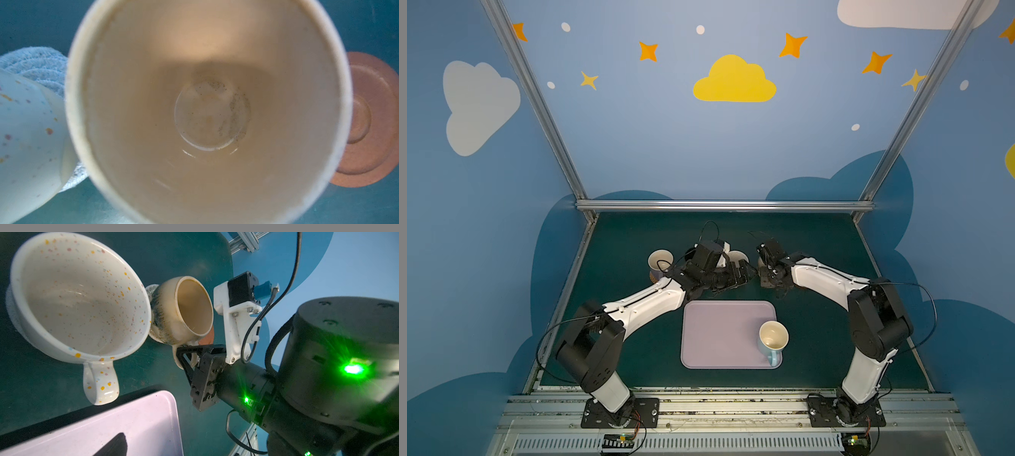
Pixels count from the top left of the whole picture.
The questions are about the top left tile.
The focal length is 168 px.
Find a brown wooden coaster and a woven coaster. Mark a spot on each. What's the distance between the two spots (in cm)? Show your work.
Brown wooden coaster: pixel (379, 121), depth ≈ 14.7 cm
Woven coaster: pixel (32, 62), depth ≈ 12.9 cm
Difference across the image ≈ 28.8 cm
Depth difference = 14.7 − 12.9 = 1.8 cm
Distance = √(difference across the image² + depth difference²) = √(28.8² + 1.8²) = 28.9 cm
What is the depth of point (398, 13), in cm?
15.9
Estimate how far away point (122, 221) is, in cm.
14.0
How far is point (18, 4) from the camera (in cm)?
13.6
